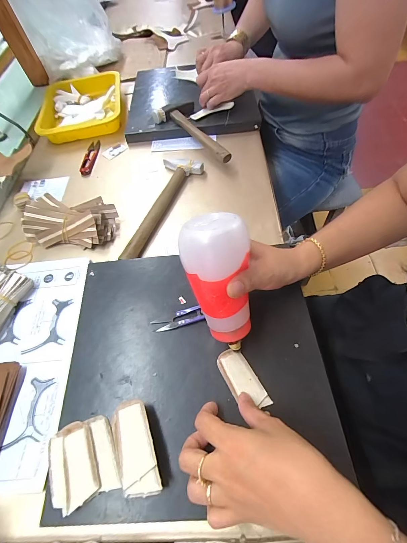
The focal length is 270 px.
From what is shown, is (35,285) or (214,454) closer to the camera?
(214,454)

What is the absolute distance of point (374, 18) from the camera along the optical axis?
1.260 ft

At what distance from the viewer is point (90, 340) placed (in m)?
0.343

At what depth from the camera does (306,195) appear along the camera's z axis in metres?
0.659

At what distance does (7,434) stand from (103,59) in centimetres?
93.2

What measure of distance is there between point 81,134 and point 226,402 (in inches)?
24.88

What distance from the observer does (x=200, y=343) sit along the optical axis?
33.1 centimetres

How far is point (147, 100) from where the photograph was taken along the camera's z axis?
65.0cm

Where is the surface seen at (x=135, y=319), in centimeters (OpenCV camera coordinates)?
(-9.1, 6.4, 35.5)

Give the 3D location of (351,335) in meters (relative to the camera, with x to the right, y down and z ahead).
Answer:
(0.208, 0.090, 0.375)

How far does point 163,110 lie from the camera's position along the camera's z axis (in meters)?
0.574

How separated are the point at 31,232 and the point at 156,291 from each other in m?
0.252

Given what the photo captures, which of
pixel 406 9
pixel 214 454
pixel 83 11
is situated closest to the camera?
pixel 214 454

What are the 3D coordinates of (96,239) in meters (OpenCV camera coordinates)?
(-0.175, -0.053, 0.435)

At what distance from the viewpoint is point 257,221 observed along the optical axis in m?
0.458

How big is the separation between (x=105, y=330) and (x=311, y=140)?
60.6 centimetres

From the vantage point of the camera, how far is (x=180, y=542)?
0.258 meters

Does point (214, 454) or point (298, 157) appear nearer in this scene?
point (214, 454)

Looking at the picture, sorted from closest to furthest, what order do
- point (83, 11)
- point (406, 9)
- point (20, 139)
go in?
point (406, 9) < point (20, 139) < point (83, 11)

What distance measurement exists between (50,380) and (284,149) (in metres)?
0.678

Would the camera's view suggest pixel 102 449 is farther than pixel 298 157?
No

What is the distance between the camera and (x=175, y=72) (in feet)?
2.205

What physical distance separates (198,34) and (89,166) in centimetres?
70.1
